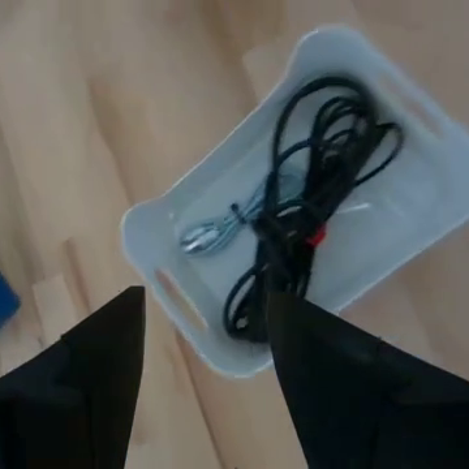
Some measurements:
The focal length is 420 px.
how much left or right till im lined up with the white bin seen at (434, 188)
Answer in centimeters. Right: 17.2 cm
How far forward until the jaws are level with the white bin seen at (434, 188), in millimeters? 195 mm
